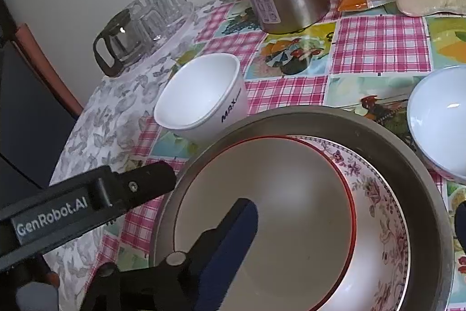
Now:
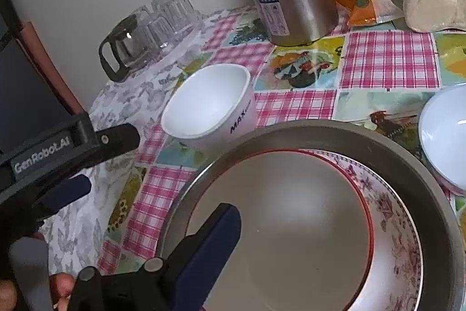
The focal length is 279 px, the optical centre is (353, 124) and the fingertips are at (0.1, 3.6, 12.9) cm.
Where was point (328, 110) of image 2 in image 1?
[318, 96]
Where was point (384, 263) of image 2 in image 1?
[372, 248]
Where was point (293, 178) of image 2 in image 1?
[280, 165]
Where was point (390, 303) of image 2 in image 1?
[379, 289]
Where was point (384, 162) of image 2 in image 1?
[372, 148]
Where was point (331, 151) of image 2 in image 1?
[320, 137]
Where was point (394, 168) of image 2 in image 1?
[383, 153]
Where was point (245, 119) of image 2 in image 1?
[236, 108]
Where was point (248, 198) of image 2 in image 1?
[238, 186]
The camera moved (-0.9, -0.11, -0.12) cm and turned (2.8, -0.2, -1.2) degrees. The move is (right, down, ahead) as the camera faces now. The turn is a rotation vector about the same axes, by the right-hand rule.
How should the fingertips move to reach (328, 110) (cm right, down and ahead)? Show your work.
Same point in image 1: (318, 96)
Lens distortion: small
Without the rotation = (318, 96) rotated by (-2.8, 0.2, 1.2) degrees = (320, 109)
Parallax in x = 320 - 328 = -8 px, too small to triangulate
Estimated depth ≈ 31.7 cm
Right of the camera = (x - centre x) × depth / focal length = (328 - 353) × 31.7 / 279 = -2.8 cm
Down from the camera = (y - centre y) × depth / focal length = (110 - 124) × 31.7 / 279 = -1.6 cm
Offset = (right, down, depth) - fingertips = (-2.8, -1.6, 31.7) - (0.1, 3.6, 12.9) = (-2.9, -5.2, 18.8) cm
Between the fingers? no
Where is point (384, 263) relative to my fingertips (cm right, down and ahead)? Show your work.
Same point in image 1: (372, 248)
Lens distortion: too large to triangulate
Estimated depth ≈ 17.0 cm
Right of the camera ≈ 2.1 cm
Down from the camera ≈ 9.3 cm
Offset = (right, down, depth) - fingertips = (2.1, 9.3, 17.0) - (0.1, 3.6, 12.9) = (2.0, 5.7, 4.1) cm
Between the fingers? no
